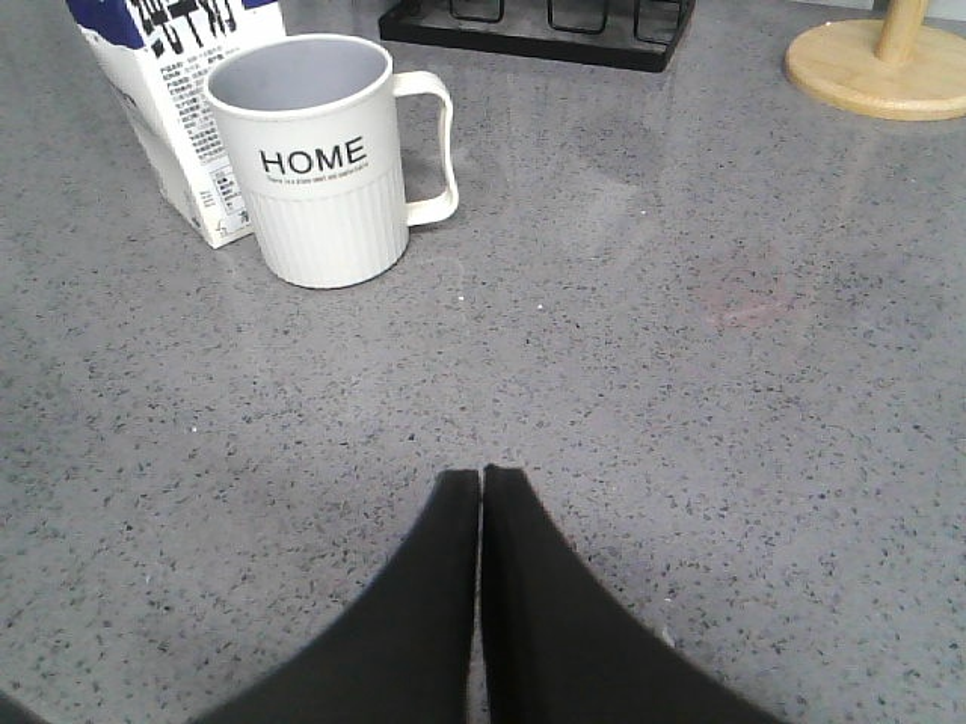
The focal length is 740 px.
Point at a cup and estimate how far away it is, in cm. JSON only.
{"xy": [340, 128], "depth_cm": 32.4}
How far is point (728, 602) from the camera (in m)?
0.25
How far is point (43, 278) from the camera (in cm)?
38.8
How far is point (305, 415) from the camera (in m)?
0.32
